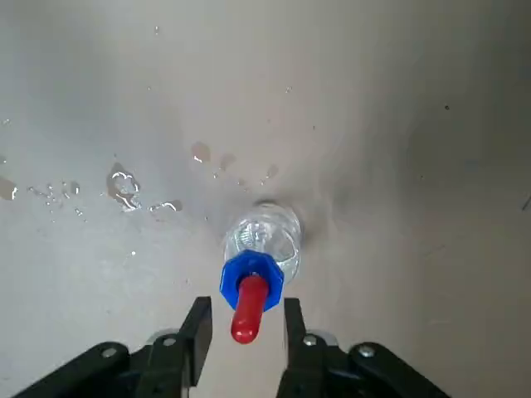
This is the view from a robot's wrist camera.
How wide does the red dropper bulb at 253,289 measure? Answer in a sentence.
The span of the red dropper bulb at 253,289 from edge to edge is 0.013 meters.

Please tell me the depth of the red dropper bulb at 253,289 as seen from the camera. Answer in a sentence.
In camera coordinates, the red dropper bulb at 253,289 has a depth of 0.163 meters.

